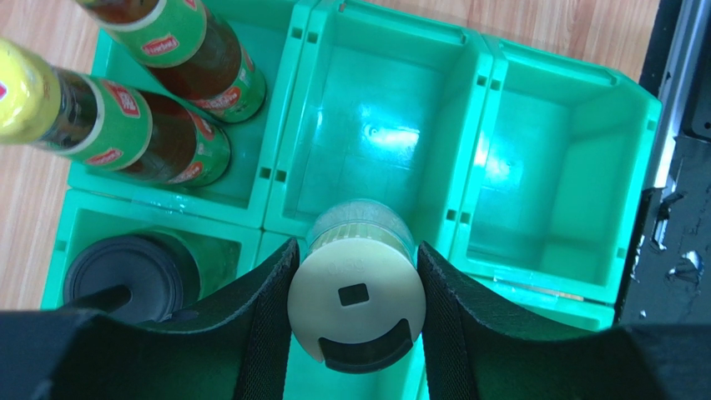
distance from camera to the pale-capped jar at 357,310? I'd estimate 11.4 cm.
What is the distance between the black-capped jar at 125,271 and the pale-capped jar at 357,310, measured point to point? Just about 14.2 cm.
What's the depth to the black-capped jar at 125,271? It's about 18.7 cm away.
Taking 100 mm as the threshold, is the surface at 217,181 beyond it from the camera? yes
